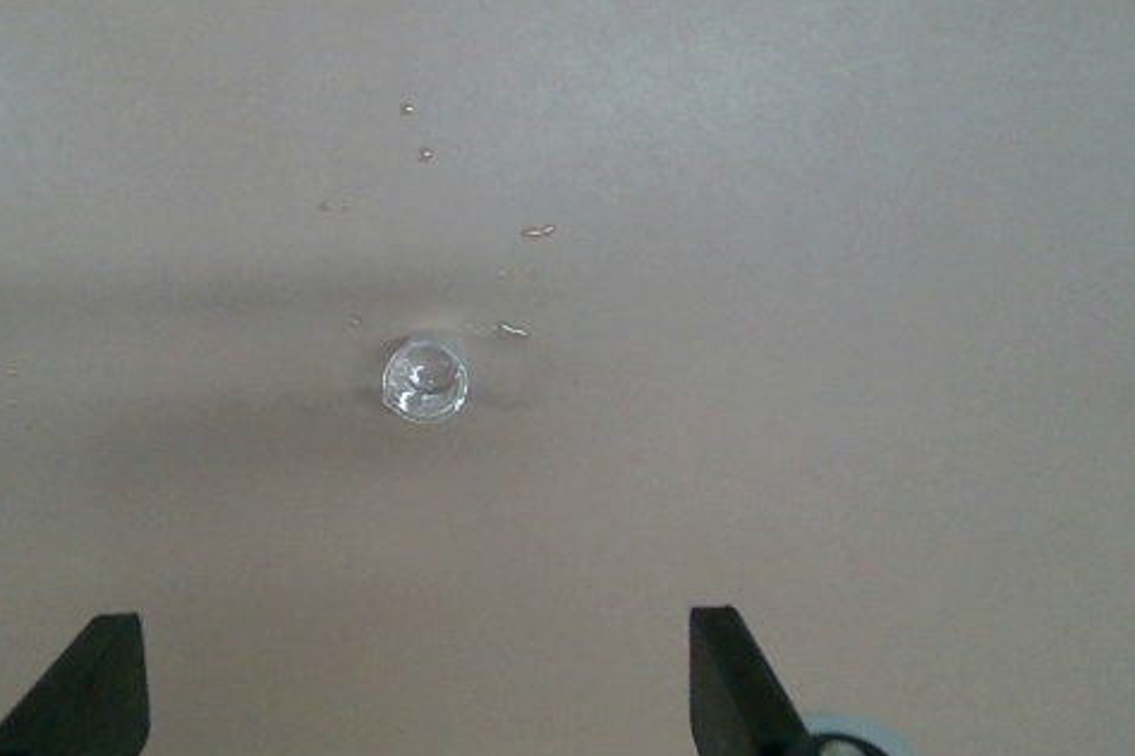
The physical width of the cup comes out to 2.3 in.
